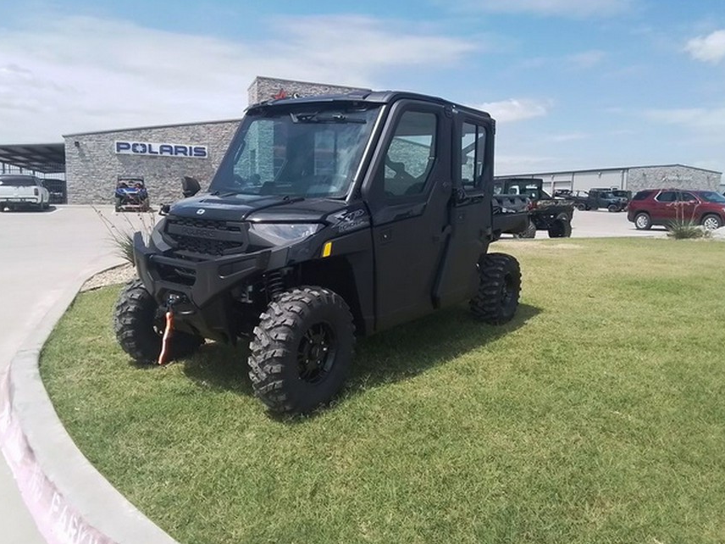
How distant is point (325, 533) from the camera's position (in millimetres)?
2726

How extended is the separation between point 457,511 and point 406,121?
286cm

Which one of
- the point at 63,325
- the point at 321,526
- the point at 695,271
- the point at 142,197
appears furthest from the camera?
the point at 142,197

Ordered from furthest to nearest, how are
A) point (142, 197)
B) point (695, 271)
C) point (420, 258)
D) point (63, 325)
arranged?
point (142, 197) → point (695, 271) → point (63, 325) → point (420, 258)

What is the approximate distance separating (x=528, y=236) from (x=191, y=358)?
14.9 m

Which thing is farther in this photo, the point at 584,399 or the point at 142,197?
the point at 142,197

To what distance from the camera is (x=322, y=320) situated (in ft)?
12.8

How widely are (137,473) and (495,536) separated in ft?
6.32

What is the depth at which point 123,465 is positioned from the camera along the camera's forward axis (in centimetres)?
333

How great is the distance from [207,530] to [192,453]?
80cm

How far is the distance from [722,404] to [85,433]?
4.30 meters

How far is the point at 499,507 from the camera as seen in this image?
2.91m

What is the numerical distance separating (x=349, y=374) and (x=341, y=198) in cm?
142

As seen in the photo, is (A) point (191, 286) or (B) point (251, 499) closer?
(B) point (251, 499)

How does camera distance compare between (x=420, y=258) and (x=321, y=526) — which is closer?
(x=321, y=526)

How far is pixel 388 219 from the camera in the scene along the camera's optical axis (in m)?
4.37

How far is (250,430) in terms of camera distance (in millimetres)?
3758

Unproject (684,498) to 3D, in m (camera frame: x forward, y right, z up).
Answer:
(3.01, 1.64, -1.15)

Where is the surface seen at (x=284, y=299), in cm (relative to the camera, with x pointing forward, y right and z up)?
(382, -51, -18)

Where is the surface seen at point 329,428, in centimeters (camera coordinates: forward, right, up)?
(375, -21, -99)

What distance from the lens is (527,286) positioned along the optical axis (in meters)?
8.62

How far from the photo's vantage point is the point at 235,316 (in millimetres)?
4076

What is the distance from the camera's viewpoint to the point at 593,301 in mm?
7635
